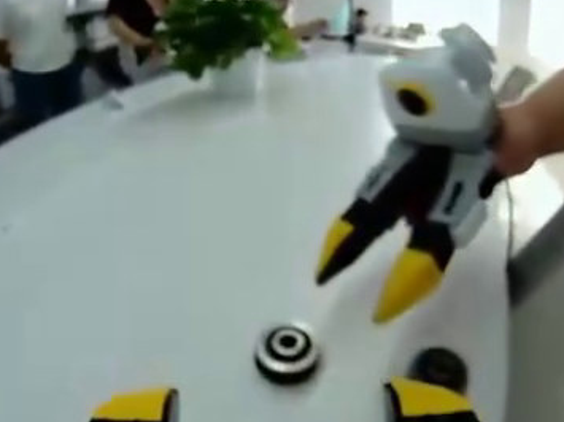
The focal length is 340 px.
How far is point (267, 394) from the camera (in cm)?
20.1
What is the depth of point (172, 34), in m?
0.684
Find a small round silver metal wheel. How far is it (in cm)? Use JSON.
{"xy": [286, 354], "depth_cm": 20.2}
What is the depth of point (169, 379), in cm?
21.0
